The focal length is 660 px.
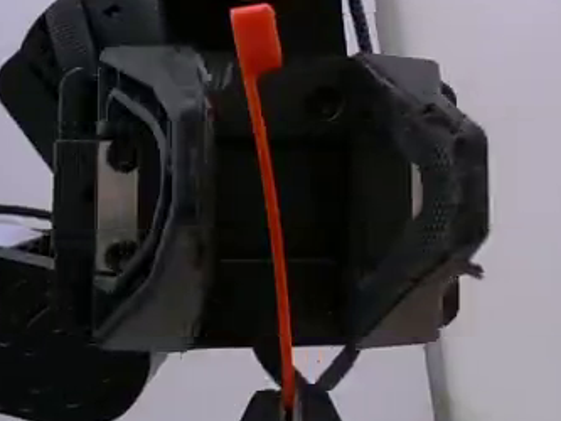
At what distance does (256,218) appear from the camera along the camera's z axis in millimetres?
162

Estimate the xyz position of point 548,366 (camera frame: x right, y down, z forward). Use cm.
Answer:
(29.9, 17.4, 73.8)

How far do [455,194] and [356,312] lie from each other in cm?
5.7

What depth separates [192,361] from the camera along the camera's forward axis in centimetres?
86.7

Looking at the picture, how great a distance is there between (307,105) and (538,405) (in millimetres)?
718

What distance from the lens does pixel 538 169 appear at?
697mm

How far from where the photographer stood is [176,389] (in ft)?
2.830

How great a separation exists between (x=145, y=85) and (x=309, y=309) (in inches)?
2.58

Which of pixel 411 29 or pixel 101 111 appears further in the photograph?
pixel 411 29

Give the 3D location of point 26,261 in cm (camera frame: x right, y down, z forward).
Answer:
(-8.9, 1.8, 23.3)

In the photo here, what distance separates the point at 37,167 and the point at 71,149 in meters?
0.679

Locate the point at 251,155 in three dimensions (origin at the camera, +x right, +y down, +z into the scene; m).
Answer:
(-0.007, -0.013, 0.162)

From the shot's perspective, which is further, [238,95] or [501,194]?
[501,194]

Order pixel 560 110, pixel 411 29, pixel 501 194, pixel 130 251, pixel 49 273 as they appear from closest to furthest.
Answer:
1. pixel 130 251
2. pixel 49 273
3. pixel 560 110
4. pixel 501 194
5. pixel 411 29

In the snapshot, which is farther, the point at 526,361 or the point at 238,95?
the point at 526,361

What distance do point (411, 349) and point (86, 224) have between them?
0.858 metres

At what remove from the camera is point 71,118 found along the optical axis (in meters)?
0.162

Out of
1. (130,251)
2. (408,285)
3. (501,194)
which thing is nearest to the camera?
(408,285)

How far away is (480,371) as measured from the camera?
0.872 metres

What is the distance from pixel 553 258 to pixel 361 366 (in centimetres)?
34.2

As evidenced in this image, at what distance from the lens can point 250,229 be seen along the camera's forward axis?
16.2 cm

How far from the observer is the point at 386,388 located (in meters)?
0.951

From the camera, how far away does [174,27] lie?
181mm
